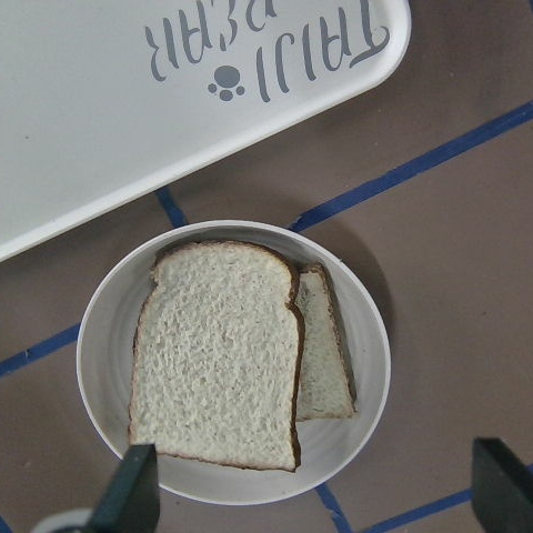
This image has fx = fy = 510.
required lateral move for the bread at (218, 344): left
TCP to the bread at (218, 344) along tool axis: 15.2 cm
